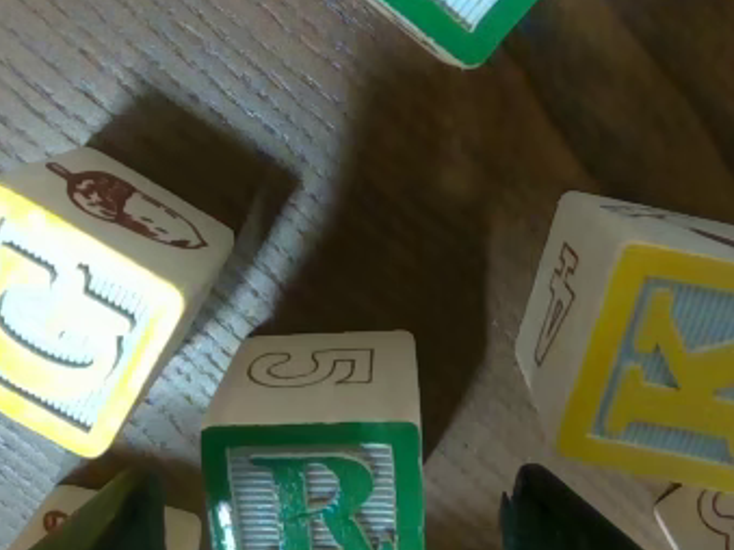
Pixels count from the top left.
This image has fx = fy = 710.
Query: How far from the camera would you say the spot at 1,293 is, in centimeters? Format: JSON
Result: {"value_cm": 8.9}
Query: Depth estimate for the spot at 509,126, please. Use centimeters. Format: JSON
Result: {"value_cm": 11.0}
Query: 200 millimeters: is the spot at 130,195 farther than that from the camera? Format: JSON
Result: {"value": false}
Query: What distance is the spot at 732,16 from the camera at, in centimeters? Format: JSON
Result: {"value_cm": 10.5}
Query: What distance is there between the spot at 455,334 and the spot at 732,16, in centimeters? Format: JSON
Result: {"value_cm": 6.4}
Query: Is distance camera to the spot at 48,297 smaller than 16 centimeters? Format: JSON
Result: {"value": true}
